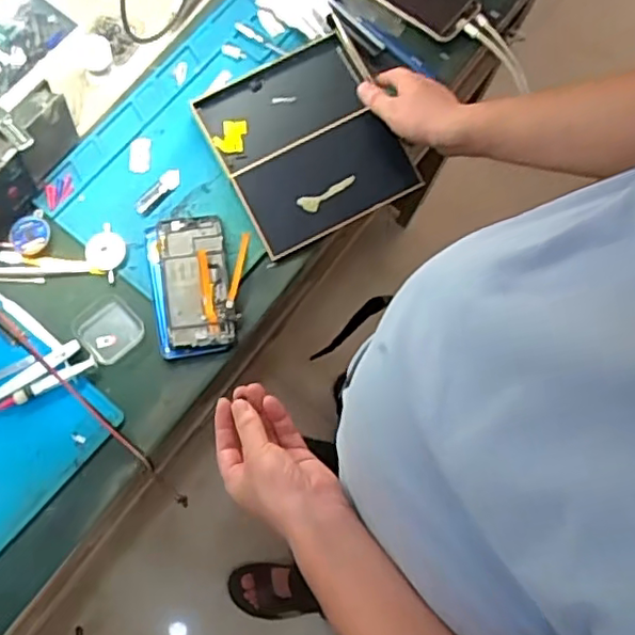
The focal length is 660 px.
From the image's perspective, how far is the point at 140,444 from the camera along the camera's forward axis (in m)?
0.65

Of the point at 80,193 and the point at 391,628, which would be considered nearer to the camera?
the point at 391,628

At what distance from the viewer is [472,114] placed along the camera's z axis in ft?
2.09

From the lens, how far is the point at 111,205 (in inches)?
28.57

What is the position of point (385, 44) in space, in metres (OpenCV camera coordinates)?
(0.075, -0.316, 0.823)

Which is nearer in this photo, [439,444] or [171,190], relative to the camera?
[439,444]

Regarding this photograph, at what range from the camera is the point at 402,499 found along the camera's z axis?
1.343ft

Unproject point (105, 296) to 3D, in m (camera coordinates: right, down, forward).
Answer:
(-0.229, -0.023, 0.692)

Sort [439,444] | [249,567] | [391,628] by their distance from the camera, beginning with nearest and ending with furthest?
[439,444] → [391,628] → [249,567]

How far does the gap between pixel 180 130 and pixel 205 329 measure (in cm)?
24.2

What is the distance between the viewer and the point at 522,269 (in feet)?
1.26

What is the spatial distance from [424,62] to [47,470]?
62.9cm

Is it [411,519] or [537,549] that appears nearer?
[537,549]

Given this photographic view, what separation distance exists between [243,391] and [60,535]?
25.1 centimetres

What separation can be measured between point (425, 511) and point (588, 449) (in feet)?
0.49

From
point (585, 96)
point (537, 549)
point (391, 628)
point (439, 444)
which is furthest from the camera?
point (585, 96)

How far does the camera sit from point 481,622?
38.9 cm

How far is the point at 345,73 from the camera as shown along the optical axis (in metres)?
0.77

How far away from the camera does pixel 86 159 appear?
73.7 cm

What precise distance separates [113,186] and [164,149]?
0.235 ft

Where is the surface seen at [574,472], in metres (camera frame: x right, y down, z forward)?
(0.097, 0.060, 0.263)

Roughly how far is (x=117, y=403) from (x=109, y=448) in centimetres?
4.7

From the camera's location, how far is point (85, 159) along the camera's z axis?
0.74 m
